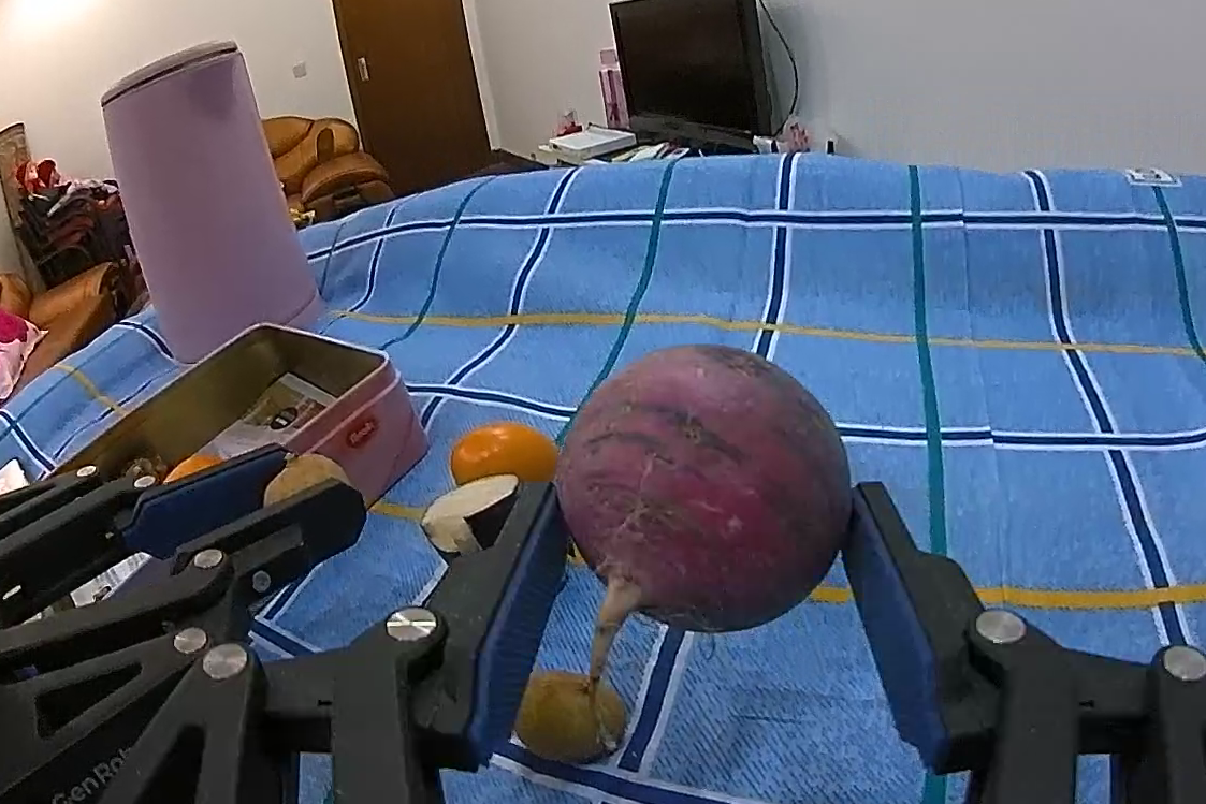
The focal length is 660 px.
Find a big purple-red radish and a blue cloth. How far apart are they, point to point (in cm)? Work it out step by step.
Big purple-red radish: pixel (701, 471), depth ≈ 9.5 cm
Blue cloth: pixel (993, 336), depth ≈ 30.8 cm
Difference across the image ≈ 14.8 cm
Depth difference = 30.8 − 9.5 = 21.3 cm
Distance = √(difference across the image² + depth difference²) = √(14.8² + 21.3²) = 25.9 cm
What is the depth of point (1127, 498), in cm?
19.6
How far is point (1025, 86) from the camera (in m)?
1.21
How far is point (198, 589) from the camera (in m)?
0.09
